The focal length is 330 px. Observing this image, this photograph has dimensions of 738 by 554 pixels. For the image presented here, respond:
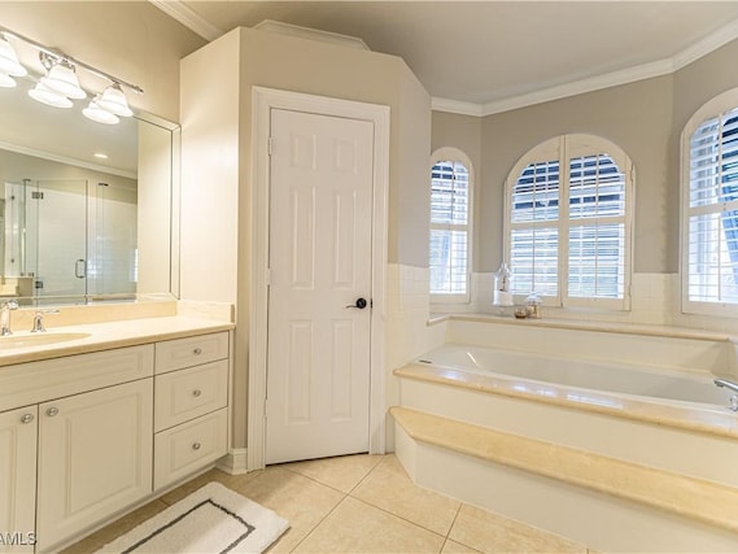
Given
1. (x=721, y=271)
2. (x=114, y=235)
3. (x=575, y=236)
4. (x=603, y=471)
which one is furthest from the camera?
(x=575, y=236)

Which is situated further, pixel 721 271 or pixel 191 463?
pixel 721 271

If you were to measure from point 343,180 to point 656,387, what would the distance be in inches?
99.9

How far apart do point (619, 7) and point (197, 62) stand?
267cm

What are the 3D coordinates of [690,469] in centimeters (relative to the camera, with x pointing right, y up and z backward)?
(140, -84, -149)

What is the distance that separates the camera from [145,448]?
1.52 metres

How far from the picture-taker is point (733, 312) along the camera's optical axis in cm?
229

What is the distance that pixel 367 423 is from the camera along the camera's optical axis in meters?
2.14

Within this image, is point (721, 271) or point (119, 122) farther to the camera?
point (721, 271)

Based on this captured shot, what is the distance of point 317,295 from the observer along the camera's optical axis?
80.6 inches

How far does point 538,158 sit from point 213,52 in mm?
2769

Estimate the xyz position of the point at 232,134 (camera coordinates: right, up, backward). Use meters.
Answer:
(-0.79, 0.83, -1.92)

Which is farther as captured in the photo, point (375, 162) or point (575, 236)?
point (575, 236)

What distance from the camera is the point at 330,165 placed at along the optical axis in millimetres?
2052

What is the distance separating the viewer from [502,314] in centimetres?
323

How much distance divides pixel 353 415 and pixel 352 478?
0.34 meters

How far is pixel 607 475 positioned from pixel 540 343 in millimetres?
1394

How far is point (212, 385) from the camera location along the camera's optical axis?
181 centimetres

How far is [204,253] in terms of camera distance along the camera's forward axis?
2.01 meters

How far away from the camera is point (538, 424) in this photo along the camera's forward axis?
70.0 inches

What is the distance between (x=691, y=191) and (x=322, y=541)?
3306 mm

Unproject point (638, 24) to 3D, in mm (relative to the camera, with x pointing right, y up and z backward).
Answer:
(1814, 1704, -2295)

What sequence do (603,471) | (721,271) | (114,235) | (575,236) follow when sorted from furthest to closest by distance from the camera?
(575,236) → (721,271) → (114,235) → (603,471)
